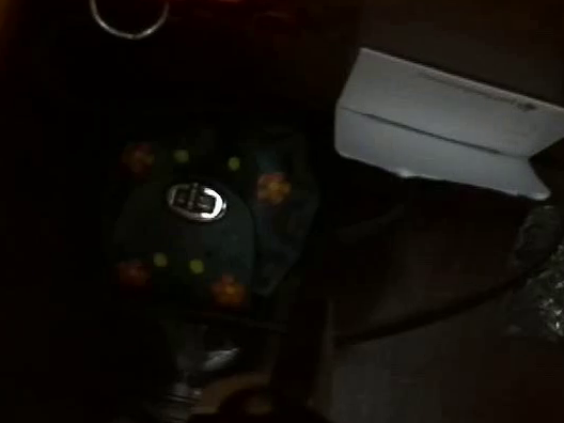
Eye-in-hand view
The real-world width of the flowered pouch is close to 8.7 centimetres.
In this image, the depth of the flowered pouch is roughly 34.3 centimetres.
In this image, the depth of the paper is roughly 31.5 centimetres.
